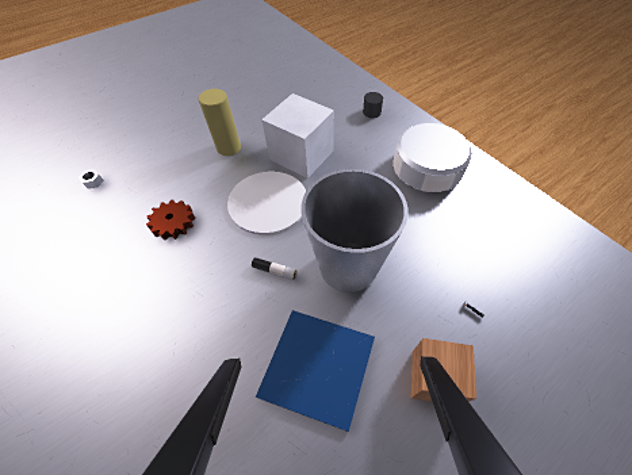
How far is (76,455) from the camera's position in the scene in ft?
0.815

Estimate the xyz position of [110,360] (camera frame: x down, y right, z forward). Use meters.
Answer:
(0.106, -0.173, 0.288)

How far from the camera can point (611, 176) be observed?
1258 mm

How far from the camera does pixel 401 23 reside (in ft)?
6.486

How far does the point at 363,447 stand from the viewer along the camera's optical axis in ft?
0.788

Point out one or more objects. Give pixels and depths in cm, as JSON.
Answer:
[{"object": "coaster", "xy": [267, 203], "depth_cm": 37.6}, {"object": "cube", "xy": [452, 363], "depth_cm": 23.6}, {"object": "gear", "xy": [171, 219], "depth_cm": 36.0}, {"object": "can", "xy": [432, 157], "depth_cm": 36.5}, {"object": "cup", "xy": [352, 223], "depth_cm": 32.2}, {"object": "battery", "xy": [274, 268], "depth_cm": 32.2}]

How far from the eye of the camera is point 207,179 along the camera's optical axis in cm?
40.6

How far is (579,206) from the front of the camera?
1180 millimetres

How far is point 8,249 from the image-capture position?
0.359 metres

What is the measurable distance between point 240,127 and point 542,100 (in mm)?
1663

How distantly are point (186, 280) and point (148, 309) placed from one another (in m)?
0.041

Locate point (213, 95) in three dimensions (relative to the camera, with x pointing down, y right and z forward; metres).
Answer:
(-0.152, -0.109, 0.380)

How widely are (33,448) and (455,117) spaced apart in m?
1.648

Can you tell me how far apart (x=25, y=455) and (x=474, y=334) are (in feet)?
1.207

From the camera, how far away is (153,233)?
0.354 meters
